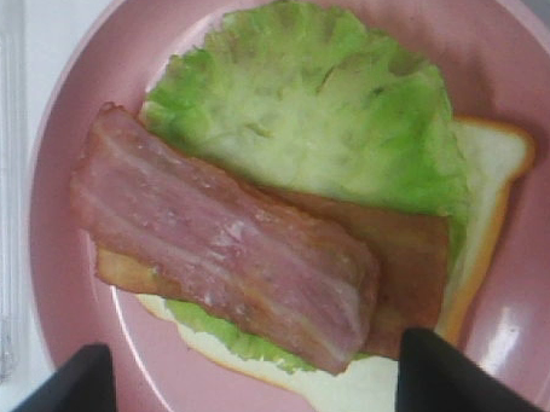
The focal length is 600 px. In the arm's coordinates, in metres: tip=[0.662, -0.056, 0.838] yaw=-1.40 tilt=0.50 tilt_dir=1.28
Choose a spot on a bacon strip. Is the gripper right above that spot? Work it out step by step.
Bacon strip: pixel (277, 270)
Going straight down, the gripper lands at: (332, 304)
Error right in the image ~ -0.018 m
Error up in the image ~ 0.008 m
Image right, in the arm's axes = (cos(yaw), sin(yaw)) = (cos(-1.40), sin(-1.40)) = (0.170, -0.985)
Image up, in the arm's axes = (-sin(yaw), cos(yaw)) = (0.985, 0.170)
Move = error right * image right + error up * image up = -0.018 * (0.170, -0.985) + 0.008 * (0.985, 0.170) = (0.005, 0.019) m
Target = tip + move = (0.662, -0.056) + (0.005, 0.019) = (0.667, -0.037) m
Distance to move = sqrt(0.005**2 + 0.019**2) = 0.01965 m
Lined up (within 0.02 m)? 0.01965 < 0.02, so yes
